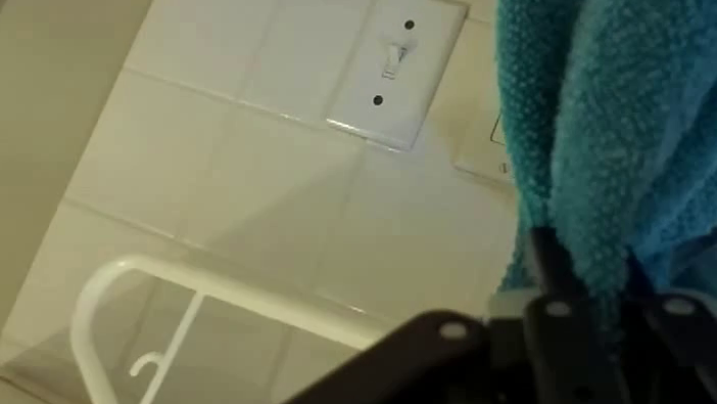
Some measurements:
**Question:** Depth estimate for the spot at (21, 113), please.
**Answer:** Around 0.643 meters.

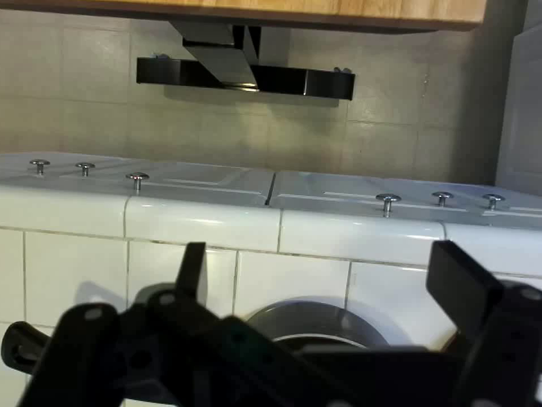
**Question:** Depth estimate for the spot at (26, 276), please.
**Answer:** Around 0.415 meters.

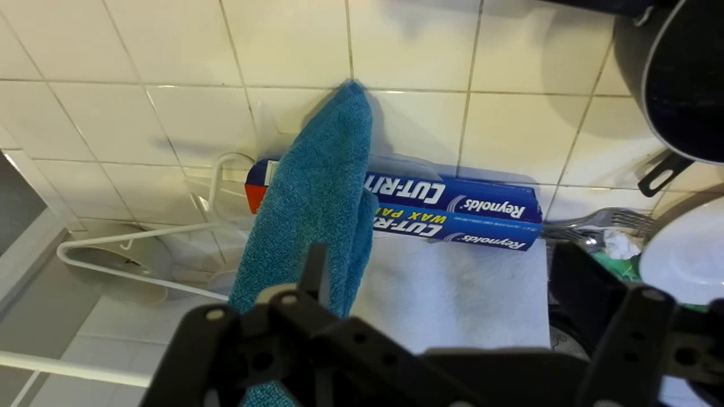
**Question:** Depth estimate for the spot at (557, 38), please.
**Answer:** Around 0.344 meters.

